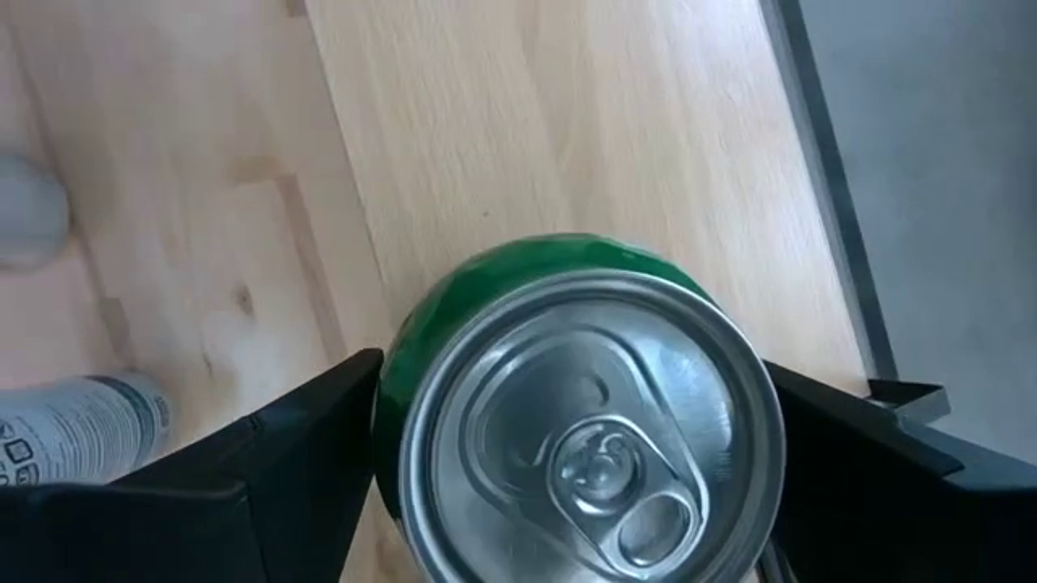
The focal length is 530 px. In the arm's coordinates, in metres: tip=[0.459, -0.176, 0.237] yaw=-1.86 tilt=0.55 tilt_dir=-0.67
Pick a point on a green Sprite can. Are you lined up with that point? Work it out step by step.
Green Sprite can: pixel (584, 428)
Going straight down, the gripper lands at: (566, 374)
Gap right in the image ≈ -0.009 m, ignoring height (the point only appears right of the landing spot because of the viewpoint)
Gap up in the image ≈ -0.007 m
Image right, in the arm's axes = (cos(yaw), sin(yaw)) = (cos(-1.86), sin(-1.86)) = (-0.285, -0.958)
Image up, in the arm's axes = (-sin(yaw), cos(yaw)) = (0.958, -0.285)
Move = gap right × image right + gap up × image up = -0.009 × (-0.285, -0.958) + (-0.007) × (0.958, -0.285) = (-0.004, 0.011) m
Target = tip + move = (0.459, -0.176) + (-0.004, 0.011) = (0.455, -0.165) m
Distance to move = √((-0.004)² + 0.011²) = 0.012 m
Lined up (within 0.02 m)? 0.012 < 0.02, so yes
